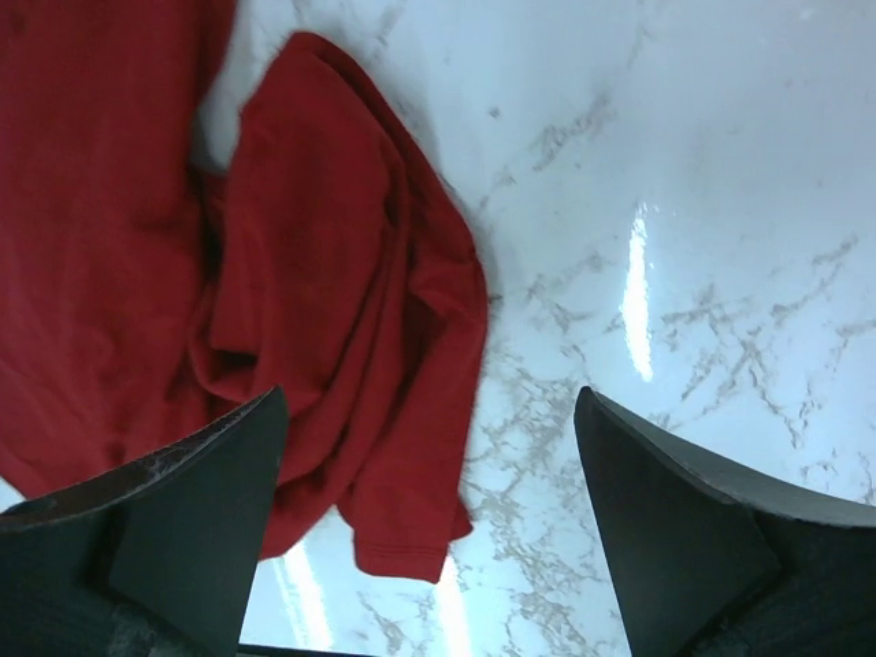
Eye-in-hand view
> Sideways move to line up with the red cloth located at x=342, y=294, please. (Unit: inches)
left by 1.3 inches
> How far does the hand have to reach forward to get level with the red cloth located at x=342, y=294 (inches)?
2.5 inches
